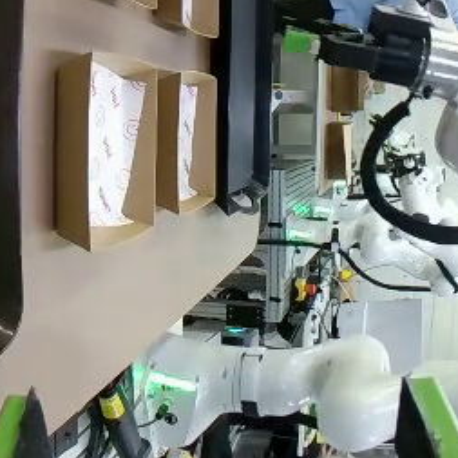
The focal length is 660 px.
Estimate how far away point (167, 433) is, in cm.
103.7
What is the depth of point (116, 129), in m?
0.556
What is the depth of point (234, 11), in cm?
91.3
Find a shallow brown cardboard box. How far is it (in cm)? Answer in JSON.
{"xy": [203, 172], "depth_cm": 78.1}
